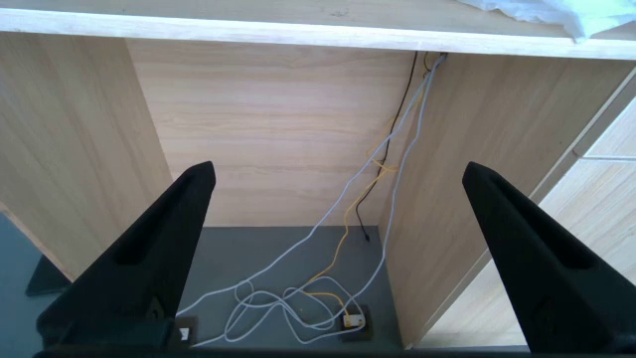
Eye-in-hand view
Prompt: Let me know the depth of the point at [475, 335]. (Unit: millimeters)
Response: about 927 millimeters

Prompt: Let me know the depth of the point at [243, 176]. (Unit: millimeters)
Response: about 1102 millimeters

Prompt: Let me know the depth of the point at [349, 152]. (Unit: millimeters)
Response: about 1053 millimeters

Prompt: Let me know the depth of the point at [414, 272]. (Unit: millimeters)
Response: about 967 millimeters

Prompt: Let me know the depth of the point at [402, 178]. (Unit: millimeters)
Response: about 1048 millimeters

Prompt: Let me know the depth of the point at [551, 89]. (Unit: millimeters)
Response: about 474 millimeters

